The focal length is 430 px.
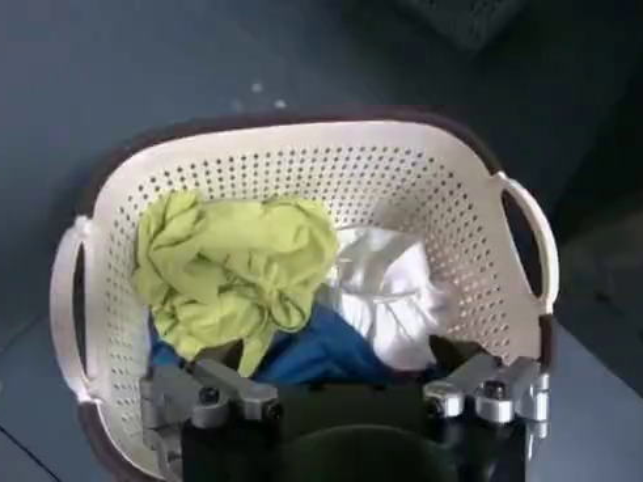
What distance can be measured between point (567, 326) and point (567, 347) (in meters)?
0.029

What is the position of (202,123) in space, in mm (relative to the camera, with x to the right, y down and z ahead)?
(-112, -110, 405)

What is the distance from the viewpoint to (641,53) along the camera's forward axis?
840 mm

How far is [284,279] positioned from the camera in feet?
1.591

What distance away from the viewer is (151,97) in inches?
27.16

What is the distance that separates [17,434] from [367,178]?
0.508 m

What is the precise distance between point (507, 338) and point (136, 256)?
0.385 meters

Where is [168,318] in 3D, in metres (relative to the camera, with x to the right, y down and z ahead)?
(-0.165, 0.084, 0.464)

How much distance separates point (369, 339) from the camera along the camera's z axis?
485 millimetres

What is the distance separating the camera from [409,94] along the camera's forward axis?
0.744 metres

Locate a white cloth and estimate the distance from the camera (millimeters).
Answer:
(394,296), 483 millimeters

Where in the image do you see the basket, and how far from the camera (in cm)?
[519, 250], 41.5 cm

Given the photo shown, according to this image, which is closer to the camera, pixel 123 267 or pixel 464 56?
pixel 123 267

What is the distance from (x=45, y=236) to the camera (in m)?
0.590

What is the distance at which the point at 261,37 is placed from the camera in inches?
29.85

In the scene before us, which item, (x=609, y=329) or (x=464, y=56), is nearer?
(x=609, y=329)

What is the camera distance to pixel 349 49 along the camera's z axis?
76.8 cm

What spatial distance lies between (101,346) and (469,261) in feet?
1.207

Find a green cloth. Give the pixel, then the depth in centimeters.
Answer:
[231, 269], 45.5 centimeters

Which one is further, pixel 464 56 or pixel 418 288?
pixel 464 56
